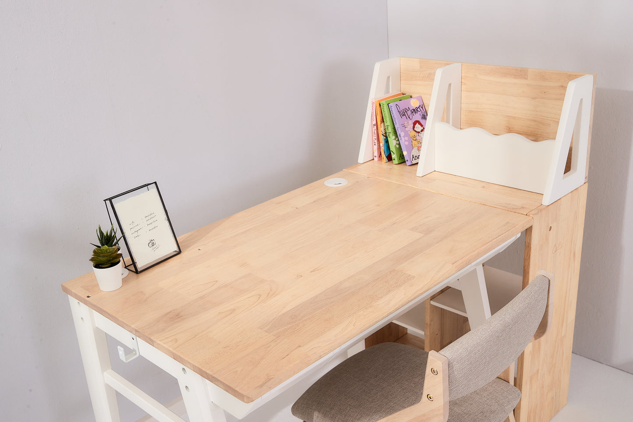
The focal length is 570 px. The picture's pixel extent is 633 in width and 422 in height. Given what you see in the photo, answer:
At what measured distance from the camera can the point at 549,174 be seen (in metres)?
1.58

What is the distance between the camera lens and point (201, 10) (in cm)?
189

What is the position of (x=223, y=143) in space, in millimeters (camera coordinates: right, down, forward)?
(-342, -249, 2074)

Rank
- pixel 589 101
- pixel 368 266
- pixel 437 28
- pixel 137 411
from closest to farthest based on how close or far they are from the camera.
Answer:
pixel 368 266, pixel 589 101, pixel 137 411, pixel 437 28

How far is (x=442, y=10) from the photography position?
2.34 metres

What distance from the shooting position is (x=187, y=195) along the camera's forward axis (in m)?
2.01

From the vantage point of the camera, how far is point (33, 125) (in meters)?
1.59

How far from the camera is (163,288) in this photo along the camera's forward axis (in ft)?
4.26

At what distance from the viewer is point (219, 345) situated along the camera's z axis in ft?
3.57

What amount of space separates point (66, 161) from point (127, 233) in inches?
19.9

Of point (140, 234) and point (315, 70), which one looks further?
point (315, 70)

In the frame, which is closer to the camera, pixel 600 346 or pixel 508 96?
pixel 508 96

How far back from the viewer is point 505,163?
1738mm

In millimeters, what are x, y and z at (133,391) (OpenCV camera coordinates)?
(-420, 413, 1300)

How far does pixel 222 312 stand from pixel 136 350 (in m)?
0.20

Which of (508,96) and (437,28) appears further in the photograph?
(437,28)

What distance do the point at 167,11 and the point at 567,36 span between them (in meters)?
1.38

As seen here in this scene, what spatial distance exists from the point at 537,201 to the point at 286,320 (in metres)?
0.88

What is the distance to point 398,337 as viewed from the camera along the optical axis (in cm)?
241

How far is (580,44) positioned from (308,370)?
1.58 metres

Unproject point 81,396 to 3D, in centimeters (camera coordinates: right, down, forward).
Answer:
(-78, 61, 188)

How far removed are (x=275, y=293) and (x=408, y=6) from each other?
66.1 inches

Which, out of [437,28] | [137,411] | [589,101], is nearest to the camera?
[589,101]
